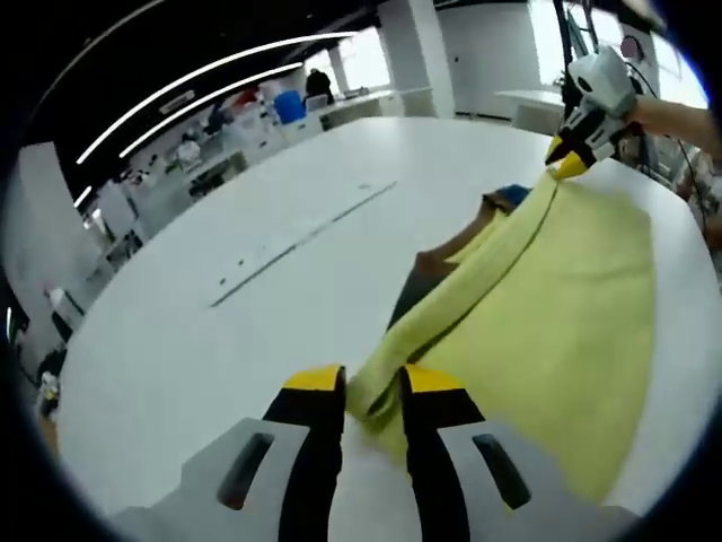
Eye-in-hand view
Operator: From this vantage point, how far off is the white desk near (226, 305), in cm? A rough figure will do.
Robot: 22
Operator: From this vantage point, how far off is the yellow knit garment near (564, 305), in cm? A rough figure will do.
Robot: 13
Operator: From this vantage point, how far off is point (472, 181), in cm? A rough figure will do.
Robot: 29
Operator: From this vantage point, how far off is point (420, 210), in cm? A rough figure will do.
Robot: 26
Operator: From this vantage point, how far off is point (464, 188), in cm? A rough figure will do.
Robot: 28
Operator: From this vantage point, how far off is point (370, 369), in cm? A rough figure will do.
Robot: 12
